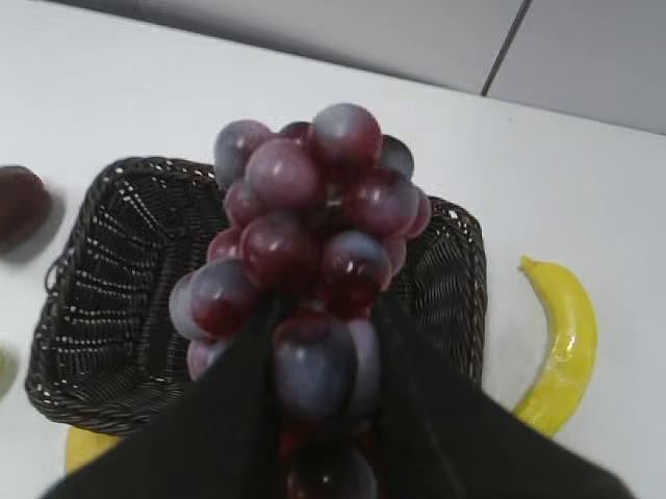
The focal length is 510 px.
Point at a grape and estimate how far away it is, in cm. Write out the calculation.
Position in the image: (225, 296)
Endpoints: (192, 316), (249, 280)
Size in the image = sqrt((249 - 192)^2 + (316 - 280)^2) = 67 px
Actual size ≈ 1.4 cm
Distance from the camera = focal length * actual size / size in the image = 510 * 1.4 / 67 = 10.7 cm
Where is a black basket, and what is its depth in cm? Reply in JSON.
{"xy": [107, 368], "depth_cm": 37.8}
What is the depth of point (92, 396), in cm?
34.0
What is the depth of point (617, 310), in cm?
42.7
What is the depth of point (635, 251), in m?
0.44
